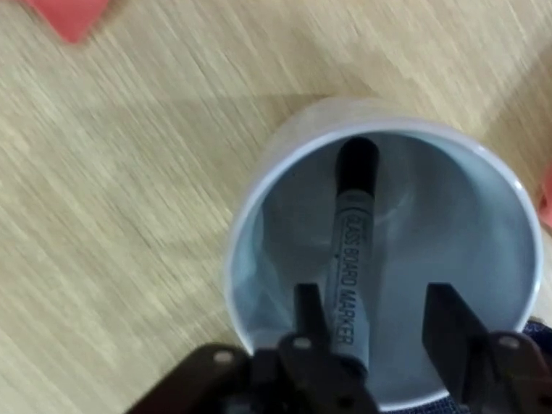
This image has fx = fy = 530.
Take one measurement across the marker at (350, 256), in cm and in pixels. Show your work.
True size ≈ 1.3 cm
Edges: (332, 256), (370, 258)
Size in pixels = √((370 − 332)² + (258 − 256)²) = 38 px
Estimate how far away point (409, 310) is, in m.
0.205
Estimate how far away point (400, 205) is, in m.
0.254
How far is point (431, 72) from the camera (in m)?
0.240
